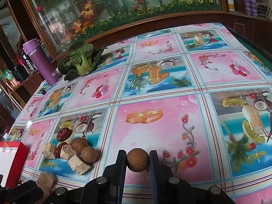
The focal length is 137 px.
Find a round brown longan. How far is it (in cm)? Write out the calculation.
Position in the image: (138, 160)
Edge pixels: (137, 148), (138, 172)
Apparent size = √((138 − 137)² + (172 − 148)²) = 24 px
True size ≈ 2.1 cm
Depth = focal length × true size ÷ apparent size = 137 × 2.1 ÷ 24 = 12.0 cm
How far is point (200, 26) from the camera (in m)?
0.359
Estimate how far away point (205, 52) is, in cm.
27.5
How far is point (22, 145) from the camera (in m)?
0.223
